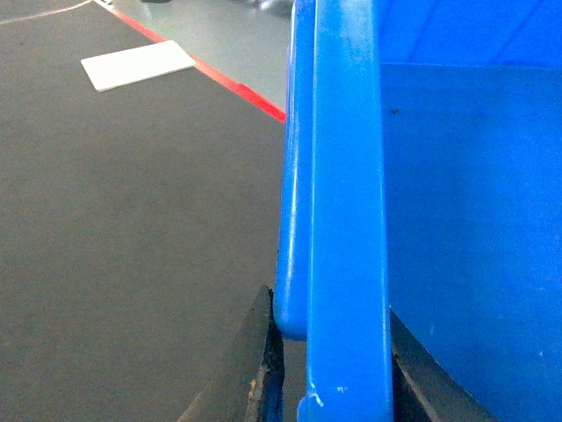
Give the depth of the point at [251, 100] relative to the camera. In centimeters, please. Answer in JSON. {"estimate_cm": 73.4}
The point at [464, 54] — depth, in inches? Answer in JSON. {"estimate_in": 10.9}
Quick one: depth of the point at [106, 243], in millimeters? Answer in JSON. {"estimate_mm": 458}
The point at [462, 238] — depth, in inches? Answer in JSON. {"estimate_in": 9.6}
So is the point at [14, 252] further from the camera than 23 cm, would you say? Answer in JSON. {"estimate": true}
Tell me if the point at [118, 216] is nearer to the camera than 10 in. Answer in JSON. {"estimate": false}
